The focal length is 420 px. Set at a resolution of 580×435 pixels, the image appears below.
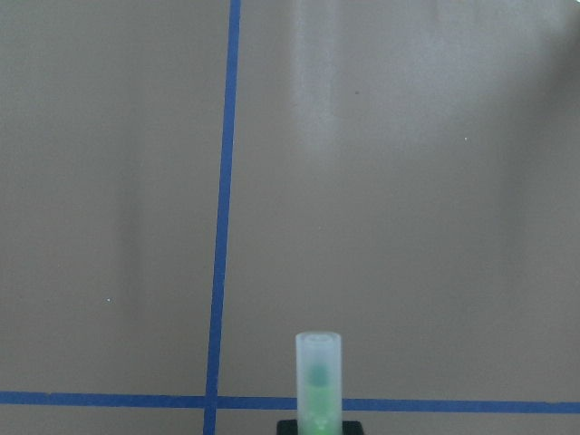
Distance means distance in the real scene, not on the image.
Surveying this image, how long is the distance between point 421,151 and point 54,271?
1.144ft

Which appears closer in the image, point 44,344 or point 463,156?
point 44,344

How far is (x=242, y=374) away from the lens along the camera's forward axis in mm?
364

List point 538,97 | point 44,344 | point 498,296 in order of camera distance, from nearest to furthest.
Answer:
point 44,344
point 498,296
point 538,97

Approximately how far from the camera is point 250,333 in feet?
1.209

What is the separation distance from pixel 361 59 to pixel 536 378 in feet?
1.118

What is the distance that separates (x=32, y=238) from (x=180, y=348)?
6.31 inches

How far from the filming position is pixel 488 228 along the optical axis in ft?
1.306

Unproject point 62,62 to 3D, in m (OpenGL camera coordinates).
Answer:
(-0.209, 0.144, -0.385)

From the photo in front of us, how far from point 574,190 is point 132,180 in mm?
420

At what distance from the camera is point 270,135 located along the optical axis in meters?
0.392

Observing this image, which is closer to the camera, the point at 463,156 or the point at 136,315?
the point at 136,315

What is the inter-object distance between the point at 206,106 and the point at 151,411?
0.273 m

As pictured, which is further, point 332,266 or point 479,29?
point 479,29

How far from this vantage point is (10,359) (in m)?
0.350

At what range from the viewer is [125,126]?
38.3 cm

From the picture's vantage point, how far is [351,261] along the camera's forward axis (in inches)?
15.10

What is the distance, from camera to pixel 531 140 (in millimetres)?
413

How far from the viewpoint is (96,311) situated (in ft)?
1.183

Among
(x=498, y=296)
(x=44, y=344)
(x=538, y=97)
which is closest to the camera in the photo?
(x=44, y=344)

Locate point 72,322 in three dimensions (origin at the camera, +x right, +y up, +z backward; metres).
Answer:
(-0.185, -0.088, -0.358)

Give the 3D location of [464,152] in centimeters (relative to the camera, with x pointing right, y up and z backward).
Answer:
(16.8, 6.4, -40.6)

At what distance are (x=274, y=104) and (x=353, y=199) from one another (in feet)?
0.383
